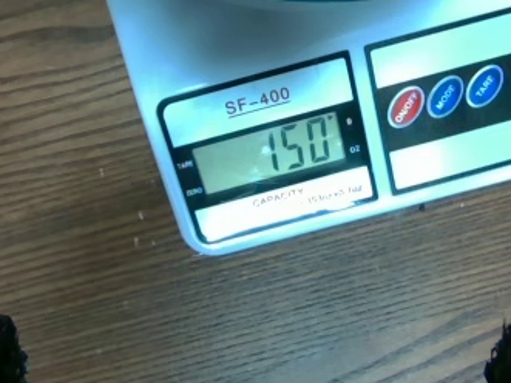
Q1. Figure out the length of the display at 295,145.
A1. Roughly 5 cm.

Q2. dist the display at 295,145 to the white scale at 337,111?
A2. Roughly 2 cm.

